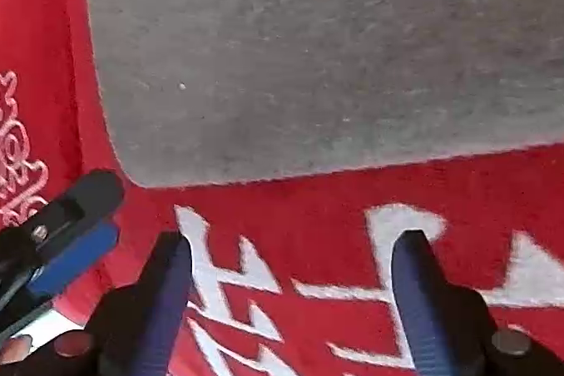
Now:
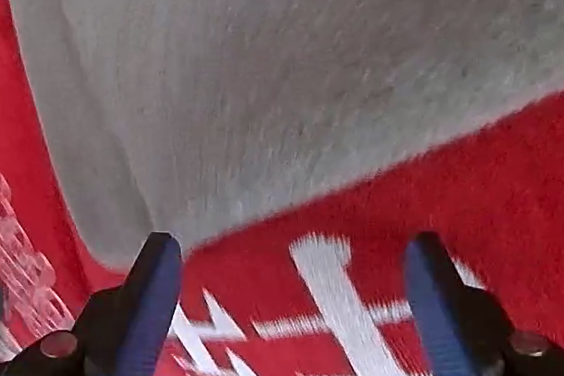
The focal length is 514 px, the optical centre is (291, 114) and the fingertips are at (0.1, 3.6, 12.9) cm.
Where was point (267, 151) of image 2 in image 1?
[410, 91]
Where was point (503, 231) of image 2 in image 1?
out of view
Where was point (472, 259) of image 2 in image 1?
out of view
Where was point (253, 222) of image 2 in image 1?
[339, 170]
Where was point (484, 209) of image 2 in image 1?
out of view
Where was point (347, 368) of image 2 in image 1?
[390, 345]
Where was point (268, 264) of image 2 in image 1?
[337, 221]
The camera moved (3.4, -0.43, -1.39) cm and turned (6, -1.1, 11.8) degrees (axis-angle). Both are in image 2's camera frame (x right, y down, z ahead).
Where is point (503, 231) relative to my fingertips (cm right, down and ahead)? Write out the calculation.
Same point in image 1: out of view, so can't triangulate
Depth by eye ≈ 10.9 cm
Right of the camera ≈ 4.9 cm
Down from the camera ≈ 2.7 cm
Offset = (right, down, depth) − fingertips = (4.9, 2.7, 10.9) − (0.1, 3.6, 12.9) = (4.8, -0.9, -2.0) cm
Between the fingers? maybe
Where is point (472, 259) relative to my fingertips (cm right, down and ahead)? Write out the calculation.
Same point in image 1: out of view, so can't triangulate
Depth by eye ≈ 11.7 cm
Right of the camera ≈ 4.4 cm
Down from the camera ≈ 3.6 cm
Offset = (right, down, depth) − fingertips = (4.4, 3.6, 11.7) − (0.1, 3.6, 12.9) = (4.3, 0.0, -1.2) cm
Between the fingers? maybe
